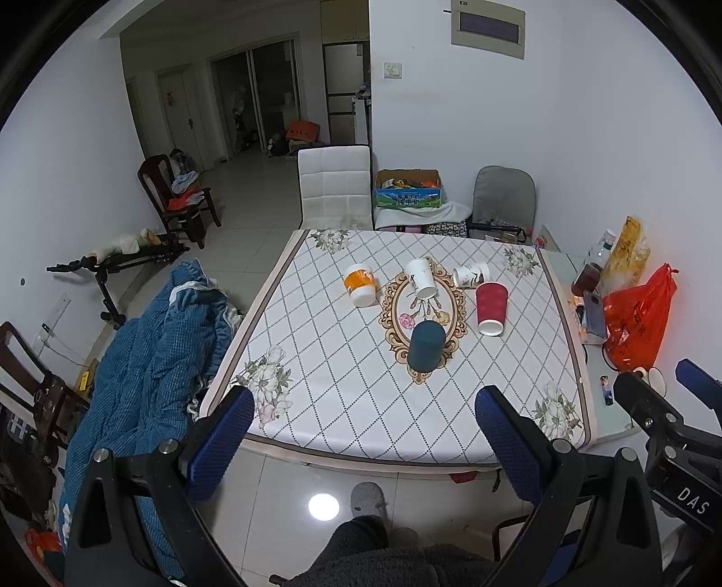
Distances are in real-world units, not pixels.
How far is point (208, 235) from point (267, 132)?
2.731 metres

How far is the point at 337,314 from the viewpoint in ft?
2.266

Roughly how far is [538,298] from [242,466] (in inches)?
54.24

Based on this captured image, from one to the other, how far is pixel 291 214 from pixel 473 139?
72.81 inches

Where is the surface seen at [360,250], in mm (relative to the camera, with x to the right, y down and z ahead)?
(-8, -178, 864)

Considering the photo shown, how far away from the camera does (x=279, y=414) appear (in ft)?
1.693

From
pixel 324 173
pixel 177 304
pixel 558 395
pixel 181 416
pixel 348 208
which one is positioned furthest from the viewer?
pixel 348 208

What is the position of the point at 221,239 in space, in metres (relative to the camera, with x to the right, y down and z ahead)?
(-1.358, -0.648, 2.332)

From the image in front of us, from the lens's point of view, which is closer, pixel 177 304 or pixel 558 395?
pixel 558 395

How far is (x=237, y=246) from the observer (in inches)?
87.58

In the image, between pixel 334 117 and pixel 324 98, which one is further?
pixel 334 117

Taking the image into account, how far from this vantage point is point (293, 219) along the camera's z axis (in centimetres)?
246.5

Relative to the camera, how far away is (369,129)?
1437 millimetres

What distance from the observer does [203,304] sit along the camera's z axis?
40.82 inches

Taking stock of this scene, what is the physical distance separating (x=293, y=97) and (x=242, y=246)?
308.5 cm

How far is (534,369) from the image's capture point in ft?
1.828

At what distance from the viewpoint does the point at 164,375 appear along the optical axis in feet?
2.830

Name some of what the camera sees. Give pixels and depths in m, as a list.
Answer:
- red cup [491,303]: 0.617 m
- table [343,407]: 0.527 m
- small printed cup [470,274]: 0.700 m
